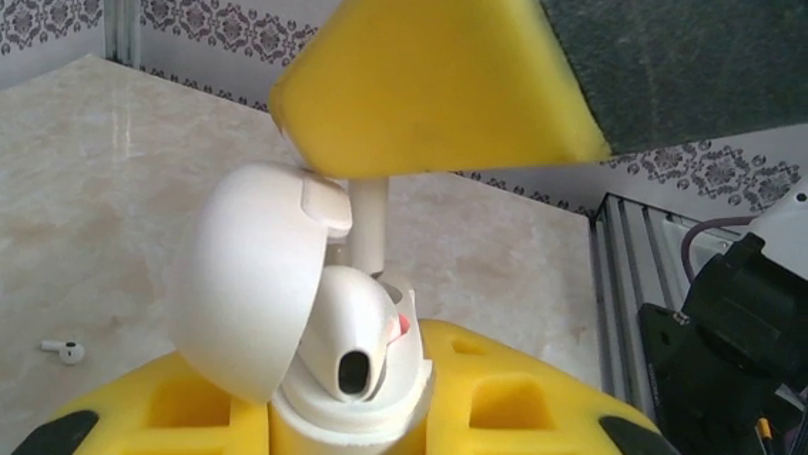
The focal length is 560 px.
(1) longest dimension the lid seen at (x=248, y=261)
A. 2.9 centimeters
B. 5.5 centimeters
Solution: A
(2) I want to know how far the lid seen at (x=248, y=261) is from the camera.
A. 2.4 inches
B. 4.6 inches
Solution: A
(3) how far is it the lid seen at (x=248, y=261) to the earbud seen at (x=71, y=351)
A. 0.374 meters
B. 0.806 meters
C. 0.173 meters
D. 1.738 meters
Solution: A
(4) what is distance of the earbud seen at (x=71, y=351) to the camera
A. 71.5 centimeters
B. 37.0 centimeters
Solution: B
